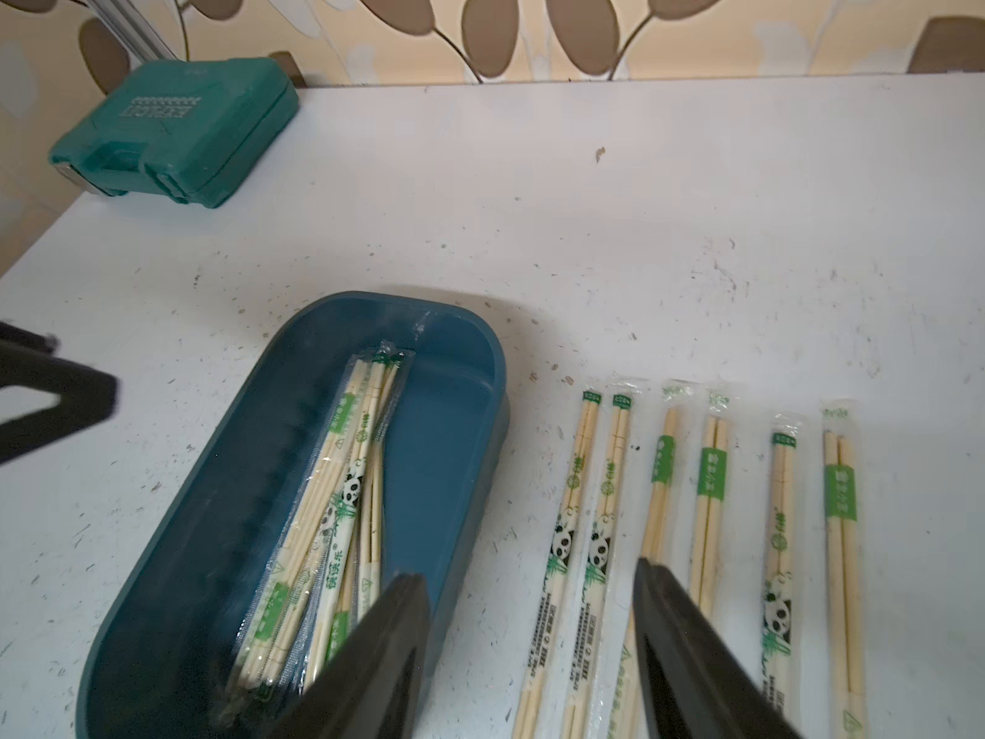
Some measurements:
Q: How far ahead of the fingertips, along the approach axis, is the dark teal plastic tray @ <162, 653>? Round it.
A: 7 cm.
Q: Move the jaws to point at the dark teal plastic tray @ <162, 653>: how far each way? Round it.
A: Left: 20 cm, down: 15 cm.
